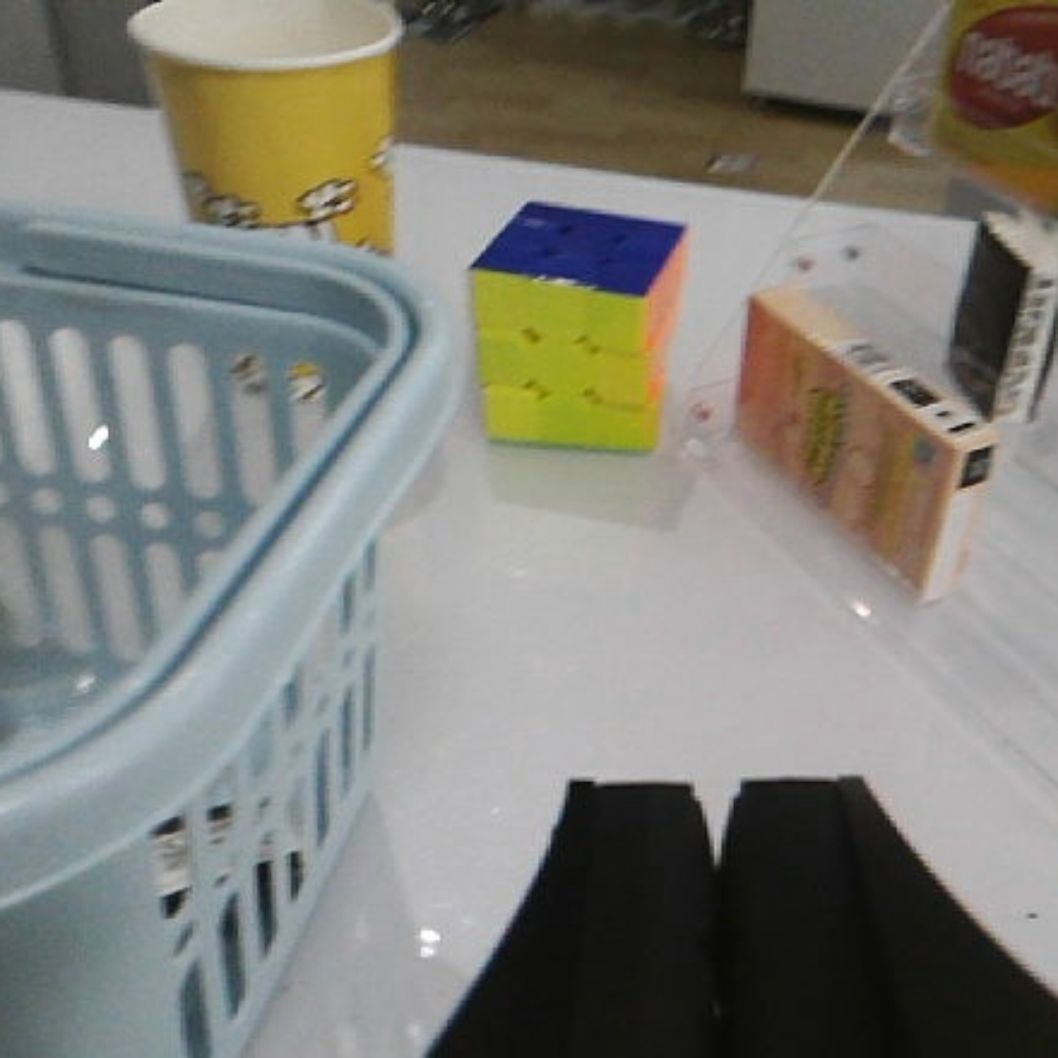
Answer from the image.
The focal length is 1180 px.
[request] I need the width of the colour cube. Measure in inches.
[reply] 3.8 inches
[request] Give the 3D distance separating the colour cube @ [575, 287] and the yellow popcorn cup @ [277, 90]. Measure in inches.
[reply] 5.9 inches
